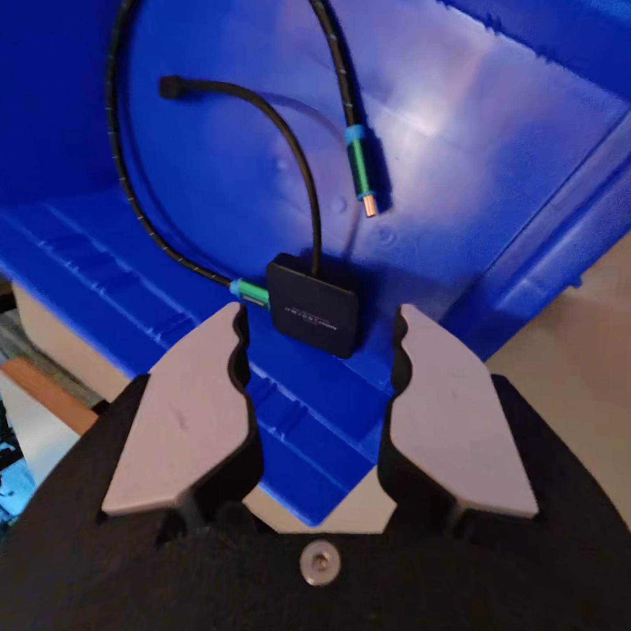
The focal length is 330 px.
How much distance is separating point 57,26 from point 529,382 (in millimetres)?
326

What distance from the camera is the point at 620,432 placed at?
17.0 centimetres

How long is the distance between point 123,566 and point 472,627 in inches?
2.02

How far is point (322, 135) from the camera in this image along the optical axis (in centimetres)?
18.6

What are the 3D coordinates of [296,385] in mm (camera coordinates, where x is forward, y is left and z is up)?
(207, 12, -45)

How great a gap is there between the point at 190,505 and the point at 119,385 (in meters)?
0.419

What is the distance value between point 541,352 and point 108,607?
0.652 feet

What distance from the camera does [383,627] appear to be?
0.041 m

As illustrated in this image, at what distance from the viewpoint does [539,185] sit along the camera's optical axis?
14.8 centimetres

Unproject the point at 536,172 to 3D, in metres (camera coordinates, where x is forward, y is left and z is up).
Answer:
(0.147, -0.097, 0.062)

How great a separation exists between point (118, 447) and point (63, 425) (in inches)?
18.11

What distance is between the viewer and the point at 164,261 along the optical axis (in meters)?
0.244

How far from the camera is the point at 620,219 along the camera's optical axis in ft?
0.338

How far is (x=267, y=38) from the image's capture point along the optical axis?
182mm

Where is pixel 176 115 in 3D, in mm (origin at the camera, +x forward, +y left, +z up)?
(223, 88, 127)

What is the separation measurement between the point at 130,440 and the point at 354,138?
0.504 feet

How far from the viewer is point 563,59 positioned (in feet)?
0.417

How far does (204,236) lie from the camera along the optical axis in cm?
25.2
